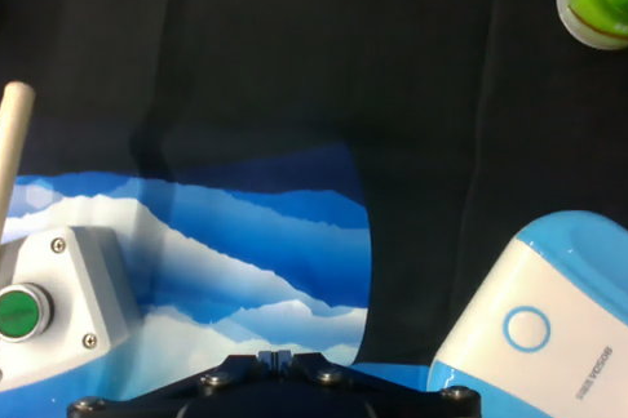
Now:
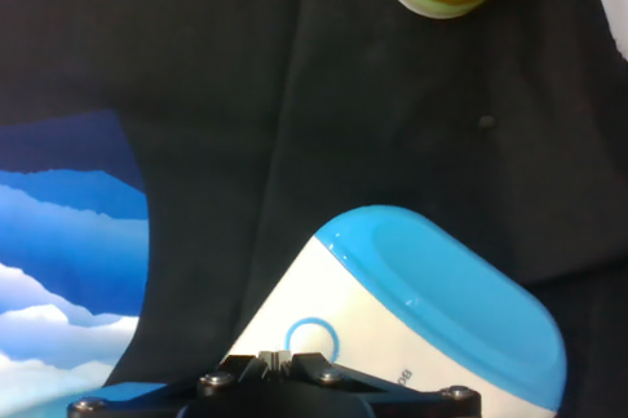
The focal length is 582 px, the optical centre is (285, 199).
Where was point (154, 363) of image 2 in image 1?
[387, 346]
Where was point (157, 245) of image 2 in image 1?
[379, 250]
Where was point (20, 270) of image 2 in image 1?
[272, 272]
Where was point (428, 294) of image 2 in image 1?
[622, 285]
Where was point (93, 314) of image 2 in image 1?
[331, 306]
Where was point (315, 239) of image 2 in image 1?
[518, 241]
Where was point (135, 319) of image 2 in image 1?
[364, 310]
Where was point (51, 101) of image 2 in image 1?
[289, 136]
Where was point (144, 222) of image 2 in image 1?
[366, 232]
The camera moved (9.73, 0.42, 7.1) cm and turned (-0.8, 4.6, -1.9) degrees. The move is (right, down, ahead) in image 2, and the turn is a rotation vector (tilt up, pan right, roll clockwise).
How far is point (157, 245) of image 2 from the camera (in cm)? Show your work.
In image 1: (379, 250)
Lens distortion: small
Without the rotation = (379, 250) rotated by (0.8, -4.6, 1.9) degrees = (330, 244)
Shift in x = 330 - 157 = 173 px
Pixels from centre = 330 - 285 = 45 px
Depth = (focal length * move right - pixels from centre * move ahead) / shift = (582 * 9.73 - 45 * 7.1) / 173 = (5662.86 - 319.5) / 173 = 5343.36 / 173 = 30.9 cm
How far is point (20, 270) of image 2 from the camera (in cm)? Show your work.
In image 1: (272, 272)
Lens distortion: small
Without the rotation = (272, 272) rotated by (0.8, -4.6, 1.9) degrees = (223, 263)
Shift in x = 223 - 20 = 203 px
Pixels from centre = 223 - 285 = -62 px
Depth = (focal length * move right - pixels from centre * move ahead) / shift = (582 * 9.73 - (-62) * 7.1) / 203 = (5662.86 - (-440.2)) / 203 = 6103.06 / 203 = 30.1 cm
